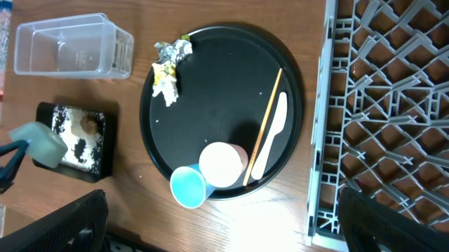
Query: Does the gripper overshoot the round black tray @ (226, 73) with its fingertips when it advances 0.9 m in its pointing direction?
Result: yes
Query: What's the sideways direction that gets the gripper in line with the blue cup?
Result: left
Query: Hey, if I nudge the gripper 0.36 m forward, are the fingertips going to end up short of the blue cup?
Result: no
Query: Looking at the frame, which way is the blue cup from the round black tray @ (226, 73), up or down?
Result: down
